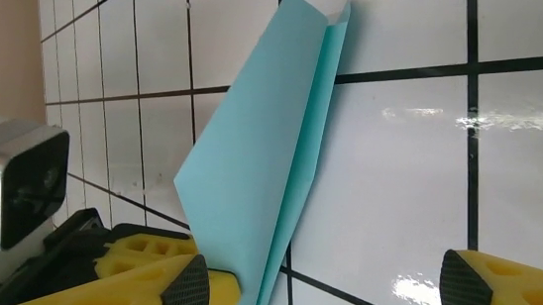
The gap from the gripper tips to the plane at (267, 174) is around 8.4 centimetres.
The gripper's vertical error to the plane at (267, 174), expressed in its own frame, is 2.3 centimetres down.
